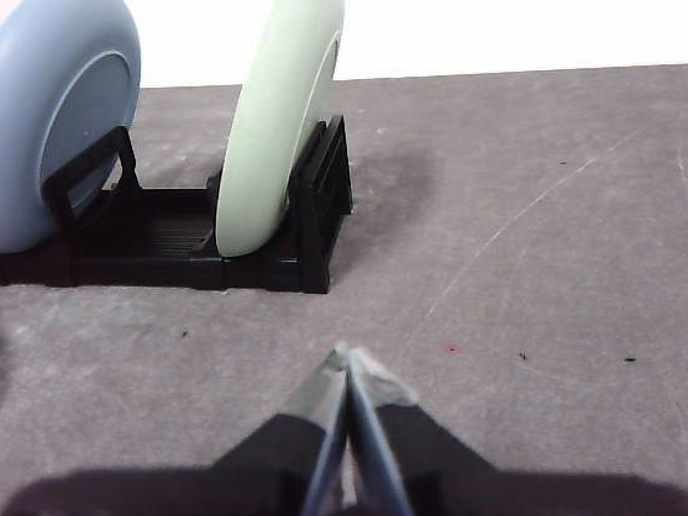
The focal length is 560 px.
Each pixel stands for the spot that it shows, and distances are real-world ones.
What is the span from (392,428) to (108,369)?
272 millimetres

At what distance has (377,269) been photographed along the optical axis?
0.378m

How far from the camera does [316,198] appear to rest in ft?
1.104

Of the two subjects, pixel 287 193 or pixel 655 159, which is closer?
pixel 287 193

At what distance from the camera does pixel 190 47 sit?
78.3 cm

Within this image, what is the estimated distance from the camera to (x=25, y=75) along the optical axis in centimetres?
30.4

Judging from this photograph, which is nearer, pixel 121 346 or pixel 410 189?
pixel 121 346

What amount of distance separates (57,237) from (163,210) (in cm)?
9.5

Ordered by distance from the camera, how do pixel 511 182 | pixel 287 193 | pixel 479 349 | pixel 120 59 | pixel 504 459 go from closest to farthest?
1. pixel 504 459
2. pixel 479 349
3. pixel 287 193
4. pixel 120 59
5. pixel 511 182

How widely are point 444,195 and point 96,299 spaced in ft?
0.897

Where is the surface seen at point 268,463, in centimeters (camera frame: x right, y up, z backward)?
(-1.1, -2.9, -8.0)

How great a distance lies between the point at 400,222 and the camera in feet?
1.404

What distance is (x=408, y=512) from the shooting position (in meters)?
0.072

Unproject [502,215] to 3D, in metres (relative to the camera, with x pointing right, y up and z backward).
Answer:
(0.120, 0.032, -0.422)

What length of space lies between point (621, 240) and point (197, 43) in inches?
24.79

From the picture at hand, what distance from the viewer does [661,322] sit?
30.9 centimetres

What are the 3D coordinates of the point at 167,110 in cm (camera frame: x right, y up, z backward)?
(-22.6, 18.9, -71.6)

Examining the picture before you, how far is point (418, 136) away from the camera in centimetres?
57.0

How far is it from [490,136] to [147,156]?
0.357m

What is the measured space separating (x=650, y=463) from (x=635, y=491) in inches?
8.63

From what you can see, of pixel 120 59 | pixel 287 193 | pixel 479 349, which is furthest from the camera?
pixel 120 59

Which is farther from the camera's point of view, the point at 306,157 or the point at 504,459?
the point at 306,157

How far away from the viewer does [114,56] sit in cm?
37.6
